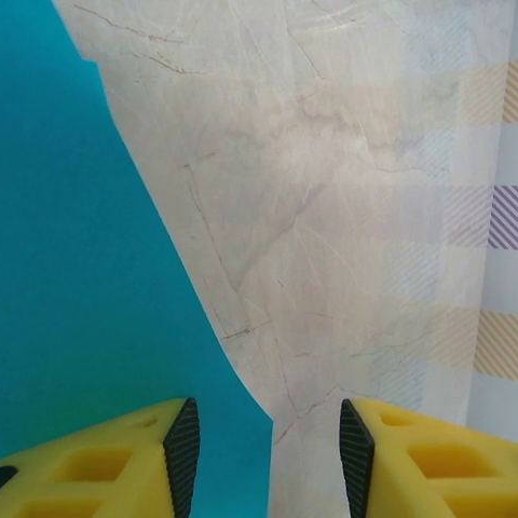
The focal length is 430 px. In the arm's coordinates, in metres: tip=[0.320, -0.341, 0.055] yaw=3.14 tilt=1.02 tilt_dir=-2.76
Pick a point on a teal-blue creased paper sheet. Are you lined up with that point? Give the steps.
Teal-blue creased paper sheet: pixel (66, 318)
Where the gripper would land if lowered vertically: (166, 387)
Gap right in the image ≈ -0.026 m
Gap up in the image ≈ 0.025 m
Image right, in the arm's axes = (cos(yaw), sin(yaw)) = (cos(3.14), sin(3.14)) = (-1.000, 0.002)
Image up, in the arm's axes = (-sin(yaw), cos(yaw)) = (-0.002, -1.000)
Move = gap right × image right + gap up × image up = -0.026 × (-1.000, 0.002) + 0.025 × (-0.002, -1.000) = (0.026, -0.025) m
Goal = tip + move = (0.320, -0.341) + (0.026, -0.025) = (0.346, -0.366) m
Distance to move = √(0.026² + (-0.025)²) = 0.036 m
Lined up (within 0.02 m)? 0.036 ≥ 0.02, so no
